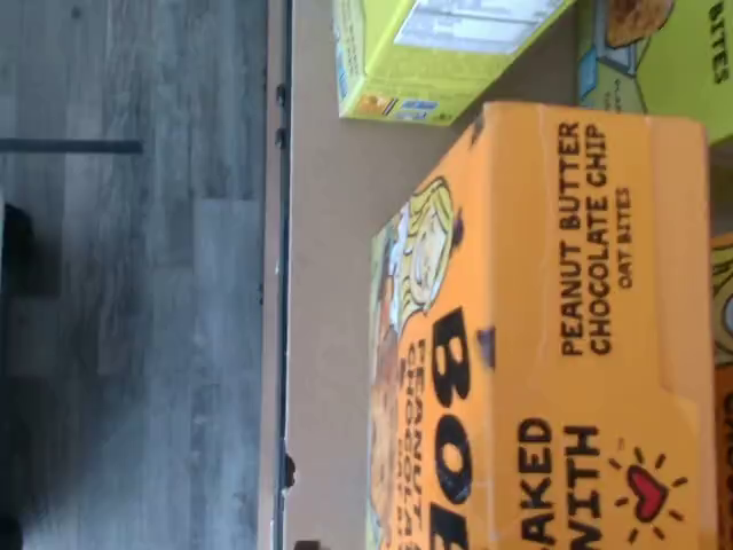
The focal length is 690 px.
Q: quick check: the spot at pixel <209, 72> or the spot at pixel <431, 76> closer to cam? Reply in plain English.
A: Comparing the spot at pixel <209, 72> with the spot at pixel <431, 76>, the nearer to the camera is the spot at pixel <431, 76>.
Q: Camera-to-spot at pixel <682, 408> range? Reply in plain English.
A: The spot at pixel <682, 408> is at a depth of 134 millimetres.
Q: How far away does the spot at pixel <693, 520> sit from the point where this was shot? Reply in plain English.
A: The distance between the lens and the spot at pixel <693, 520> is 132 millimetres.
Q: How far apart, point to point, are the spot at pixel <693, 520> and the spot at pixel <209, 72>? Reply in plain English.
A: The vector from the spot at pixel <693, 520> to the spot at pixel <209, 72> has a length of 995 millimetres.
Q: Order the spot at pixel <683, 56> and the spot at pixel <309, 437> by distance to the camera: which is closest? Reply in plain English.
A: In the comparison between the spot at pixel <683, 56> and the spot at pixel <309, 437>, the closer to the camera is the spot at pixel <683, 56>.
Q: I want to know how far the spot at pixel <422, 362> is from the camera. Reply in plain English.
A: The spot at pixel <422, 362> lies at roughly 174 millimetres from the camera.
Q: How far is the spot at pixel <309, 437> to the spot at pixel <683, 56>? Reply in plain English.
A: The straight-line distance between the spot at pixel <309, 437> and the spot at pixel <683, 56> is 189 millimetres.
